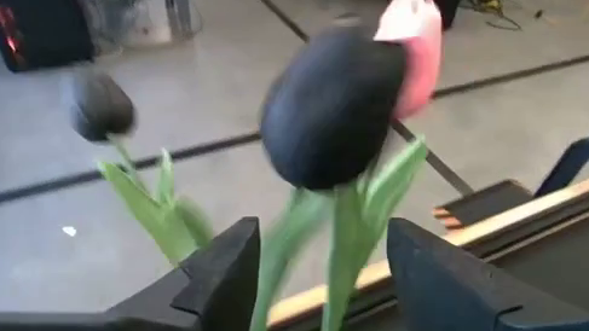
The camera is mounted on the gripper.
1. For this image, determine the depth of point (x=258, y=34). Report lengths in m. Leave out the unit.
2.87
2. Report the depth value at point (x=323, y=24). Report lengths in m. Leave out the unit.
3.07
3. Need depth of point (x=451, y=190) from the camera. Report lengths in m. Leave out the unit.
1.77
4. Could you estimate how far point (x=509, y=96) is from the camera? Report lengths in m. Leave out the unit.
2.42
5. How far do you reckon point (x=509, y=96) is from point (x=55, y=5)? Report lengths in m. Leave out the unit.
2.71
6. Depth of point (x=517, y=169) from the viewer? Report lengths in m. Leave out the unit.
1.90
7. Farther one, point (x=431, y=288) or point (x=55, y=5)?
point (x=55, y=5)
